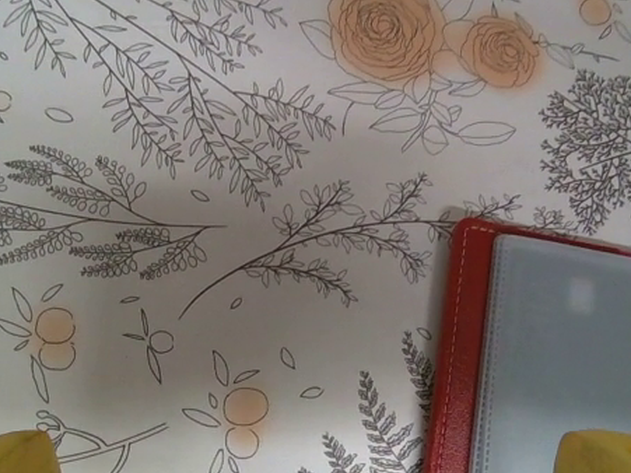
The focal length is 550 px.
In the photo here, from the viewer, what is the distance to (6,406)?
0.478 ft

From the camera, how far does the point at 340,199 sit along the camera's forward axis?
6.73 inches

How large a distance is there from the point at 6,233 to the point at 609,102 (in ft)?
0.660

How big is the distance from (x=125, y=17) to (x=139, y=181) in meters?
0.052

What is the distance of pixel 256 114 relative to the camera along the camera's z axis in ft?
0.562

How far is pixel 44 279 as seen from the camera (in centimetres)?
15.3

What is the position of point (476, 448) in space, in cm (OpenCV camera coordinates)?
(4.6, 6.1, 15.5)

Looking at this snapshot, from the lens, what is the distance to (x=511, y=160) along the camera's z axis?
0.183 meters

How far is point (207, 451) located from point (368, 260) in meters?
0.073

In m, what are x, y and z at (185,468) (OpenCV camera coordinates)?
(-0.036, 0.065, 0.150)

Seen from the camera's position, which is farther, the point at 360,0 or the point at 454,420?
the point at 360,0

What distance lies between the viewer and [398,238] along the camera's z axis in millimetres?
172

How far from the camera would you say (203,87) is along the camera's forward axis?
0.170m

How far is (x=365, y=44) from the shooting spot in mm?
182

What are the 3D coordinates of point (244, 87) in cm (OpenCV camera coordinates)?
(-2.2, -4.7, 17.2)

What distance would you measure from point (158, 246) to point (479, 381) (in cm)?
10.2

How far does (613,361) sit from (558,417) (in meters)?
0.025

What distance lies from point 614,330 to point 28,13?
0.205 meters

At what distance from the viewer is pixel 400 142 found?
0.177 metres

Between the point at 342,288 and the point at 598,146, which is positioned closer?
the point at 342,288
